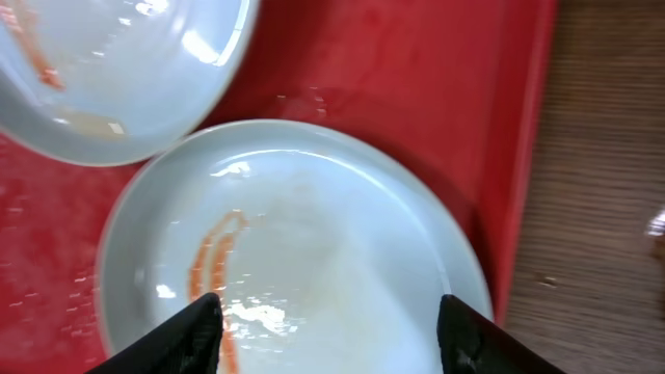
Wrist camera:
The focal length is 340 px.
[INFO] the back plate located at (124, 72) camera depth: 16.6 centimetres
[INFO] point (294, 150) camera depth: 14.9 centimetres
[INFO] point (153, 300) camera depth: 18.6 centimetres
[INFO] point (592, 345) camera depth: 14.4 centimetres
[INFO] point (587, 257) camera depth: 14.1 centimetres
